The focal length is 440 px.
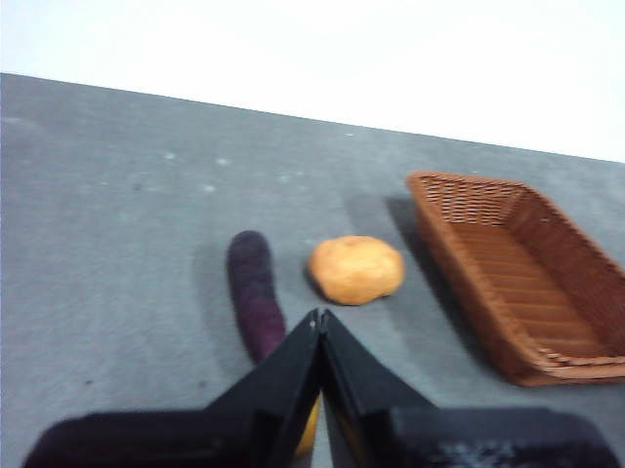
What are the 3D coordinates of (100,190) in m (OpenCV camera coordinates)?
(-0.234, -0.047, 0.473)

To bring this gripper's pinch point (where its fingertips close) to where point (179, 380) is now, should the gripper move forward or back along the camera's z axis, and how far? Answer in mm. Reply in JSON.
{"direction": "forward", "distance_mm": 181}

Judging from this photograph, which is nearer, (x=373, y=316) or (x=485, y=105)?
(x=373, y=316)

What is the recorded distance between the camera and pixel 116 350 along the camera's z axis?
322 millimetres

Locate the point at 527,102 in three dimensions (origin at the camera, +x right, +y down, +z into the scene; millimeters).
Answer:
(402, -256, 862)

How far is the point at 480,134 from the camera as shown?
886mm

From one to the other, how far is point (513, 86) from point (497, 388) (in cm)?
64.7

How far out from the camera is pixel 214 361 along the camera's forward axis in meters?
0.334

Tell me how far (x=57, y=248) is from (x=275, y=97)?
46.9 centimetres

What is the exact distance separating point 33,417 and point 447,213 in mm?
479

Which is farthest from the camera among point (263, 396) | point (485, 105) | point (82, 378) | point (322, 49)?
point (485, 105)

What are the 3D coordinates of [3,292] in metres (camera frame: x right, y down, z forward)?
(-0.241, 0.044, 0.339)

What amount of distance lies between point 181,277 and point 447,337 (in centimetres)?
25.1

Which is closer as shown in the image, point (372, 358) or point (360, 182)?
point (372, 358)

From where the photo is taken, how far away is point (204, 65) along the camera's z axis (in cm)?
70.5

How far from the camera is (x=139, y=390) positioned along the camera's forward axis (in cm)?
30.1

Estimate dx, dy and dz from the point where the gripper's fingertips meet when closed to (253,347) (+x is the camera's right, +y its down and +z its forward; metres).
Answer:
(-0.049, 0.057, 0.195)

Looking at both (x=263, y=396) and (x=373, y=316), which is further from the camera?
(x=373, y=316)

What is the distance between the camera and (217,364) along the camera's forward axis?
33.3 centimetres

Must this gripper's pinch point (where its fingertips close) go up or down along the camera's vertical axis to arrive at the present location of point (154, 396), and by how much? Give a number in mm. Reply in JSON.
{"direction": "down", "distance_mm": 82}

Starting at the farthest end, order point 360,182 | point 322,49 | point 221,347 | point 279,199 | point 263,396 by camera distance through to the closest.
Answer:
point 322,49
point 360,182
point 279,199
point 221,347
point 263,396

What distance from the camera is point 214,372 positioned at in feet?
1.069

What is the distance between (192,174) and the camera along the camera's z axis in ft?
1.791

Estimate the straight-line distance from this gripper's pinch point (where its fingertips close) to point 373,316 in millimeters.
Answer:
290

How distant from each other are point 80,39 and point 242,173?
331mm

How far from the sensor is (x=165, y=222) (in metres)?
0.455

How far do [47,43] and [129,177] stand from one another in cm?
31.1
